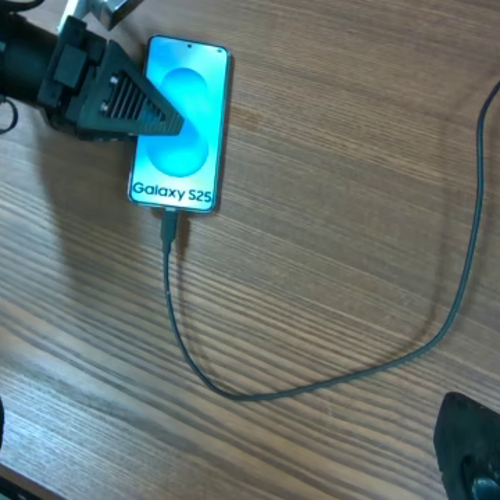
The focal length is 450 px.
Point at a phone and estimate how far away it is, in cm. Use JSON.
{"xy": [175, 168], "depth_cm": 36.8}
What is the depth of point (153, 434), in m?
0.355
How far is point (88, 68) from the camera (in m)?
0.317
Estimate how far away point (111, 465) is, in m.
0.357
